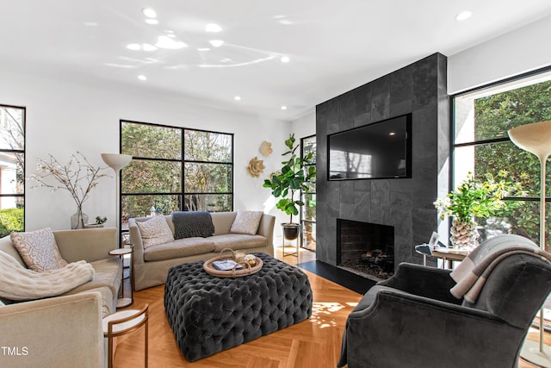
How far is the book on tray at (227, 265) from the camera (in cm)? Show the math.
Edges: (213, 267), (240, 264)
Actual span ≈ 26.3 cm
Span in the image = √((240 − 213)² + (267 − 264)²) = 27 px
Focal length ≈ 250 px
Distance from the camera = focal length × actual span ÷ span in the image = 250 × 26.3 ÷ 27 = 243.5 cm
